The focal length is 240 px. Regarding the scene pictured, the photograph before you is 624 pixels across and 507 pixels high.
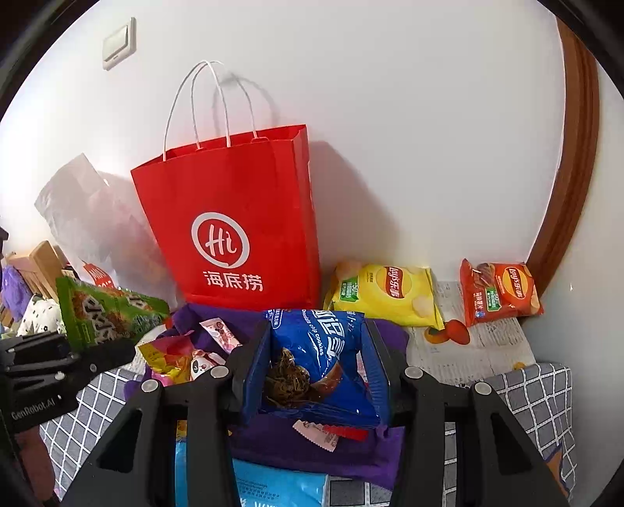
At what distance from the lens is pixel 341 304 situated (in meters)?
0.344

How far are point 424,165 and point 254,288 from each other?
29.9 centimetres

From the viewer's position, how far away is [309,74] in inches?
9.30

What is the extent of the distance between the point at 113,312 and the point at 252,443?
20.7cm

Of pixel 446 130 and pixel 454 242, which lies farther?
pixel 454 242

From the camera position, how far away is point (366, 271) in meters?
0.381

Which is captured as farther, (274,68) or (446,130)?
(446,130)

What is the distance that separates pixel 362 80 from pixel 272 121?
132 millimetres

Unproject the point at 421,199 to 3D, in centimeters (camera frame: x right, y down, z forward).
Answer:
(15.9, -10.2, 33.6)

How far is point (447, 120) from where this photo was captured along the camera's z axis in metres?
0.254

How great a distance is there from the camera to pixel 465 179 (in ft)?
0.999

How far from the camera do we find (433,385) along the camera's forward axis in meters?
0.067

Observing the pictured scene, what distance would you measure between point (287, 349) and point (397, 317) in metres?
0.267

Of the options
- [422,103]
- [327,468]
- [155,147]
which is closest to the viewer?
[327,468]

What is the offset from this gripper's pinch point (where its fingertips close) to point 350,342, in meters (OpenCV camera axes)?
(0.014, -0.001, -0.023)

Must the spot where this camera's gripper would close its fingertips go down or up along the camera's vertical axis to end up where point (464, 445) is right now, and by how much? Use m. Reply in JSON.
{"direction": "down", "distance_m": 0.020}

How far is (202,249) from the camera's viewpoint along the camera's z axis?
0.294 meters

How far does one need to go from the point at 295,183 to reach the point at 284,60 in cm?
18.6

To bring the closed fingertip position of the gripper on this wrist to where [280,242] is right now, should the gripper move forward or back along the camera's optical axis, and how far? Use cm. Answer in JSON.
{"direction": "forward", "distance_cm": 14.0}

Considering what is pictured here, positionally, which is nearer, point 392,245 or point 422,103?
point 422,103

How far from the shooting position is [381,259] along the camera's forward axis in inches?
16.08

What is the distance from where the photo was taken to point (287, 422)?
0.782 ft

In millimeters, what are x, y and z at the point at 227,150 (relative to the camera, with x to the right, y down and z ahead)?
(-87, -112, 205)

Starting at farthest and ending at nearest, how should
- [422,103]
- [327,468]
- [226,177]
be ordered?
[422,103] > [226,177] > [327,468]

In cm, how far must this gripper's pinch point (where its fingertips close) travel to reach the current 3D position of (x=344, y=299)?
22.0

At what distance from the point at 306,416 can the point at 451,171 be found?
0.360 metres

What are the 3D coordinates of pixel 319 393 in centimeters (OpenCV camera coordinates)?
(0.1, 5.6, 9.5)
